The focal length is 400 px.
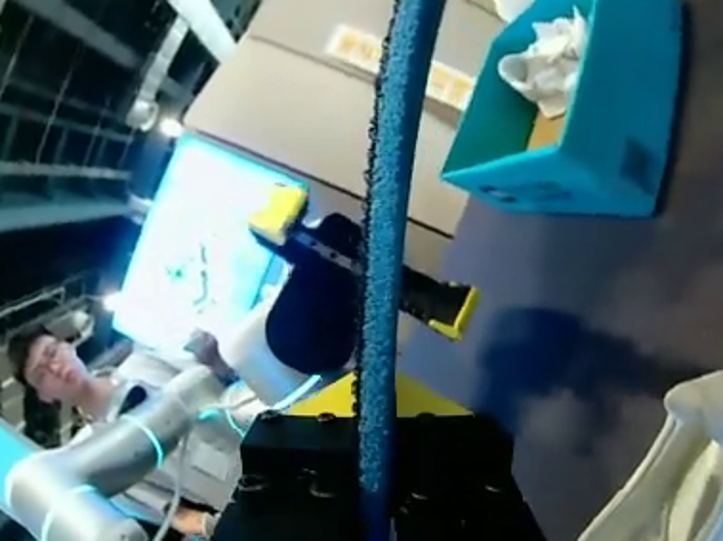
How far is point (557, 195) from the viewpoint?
0.43 m

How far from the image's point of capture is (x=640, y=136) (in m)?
0.31

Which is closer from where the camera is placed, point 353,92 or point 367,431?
point 367,431

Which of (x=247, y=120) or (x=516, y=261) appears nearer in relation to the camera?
(x=516, y=261)

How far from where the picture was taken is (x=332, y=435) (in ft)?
0.27

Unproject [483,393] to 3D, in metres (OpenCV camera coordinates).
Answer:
(0.172, 0.180, 0.540)

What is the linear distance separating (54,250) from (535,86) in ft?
19.90

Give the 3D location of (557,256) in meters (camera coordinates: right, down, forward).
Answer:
(0.260, -0.014, 0.489)

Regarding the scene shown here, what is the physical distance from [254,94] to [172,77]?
14.879ft

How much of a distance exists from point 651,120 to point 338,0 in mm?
2196

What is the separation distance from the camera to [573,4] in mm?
409

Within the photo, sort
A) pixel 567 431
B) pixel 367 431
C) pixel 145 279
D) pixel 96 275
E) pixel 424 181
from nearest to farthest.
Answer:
pixel 367 431, pixel 567 431, pixel 145 279, pixel 424 181, pixel 96 275

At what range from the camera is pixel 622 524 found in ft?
0.56

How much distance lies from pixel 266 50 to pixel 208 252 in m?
1.14

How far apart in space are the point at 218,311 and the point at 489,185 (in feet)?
5.05

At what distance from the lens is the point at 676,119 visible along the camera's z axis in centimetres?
31.4

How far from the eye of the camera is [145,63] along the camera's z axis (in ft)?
14.62

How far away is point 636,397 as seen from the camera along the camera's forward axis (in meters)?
0.28

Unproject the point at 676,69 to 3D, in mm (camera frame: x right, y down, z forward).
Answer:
(358, -217, 307)

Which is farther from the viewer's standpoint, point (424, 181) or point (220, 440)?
point (424, 181)

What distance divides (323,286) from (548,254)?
14.40 inches

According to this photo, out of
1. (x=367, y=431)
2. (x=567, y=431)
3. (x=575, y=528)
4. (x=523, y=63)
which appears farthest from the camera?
(x=523, y=63)

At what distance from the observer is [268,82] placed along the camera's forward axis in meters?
1.90
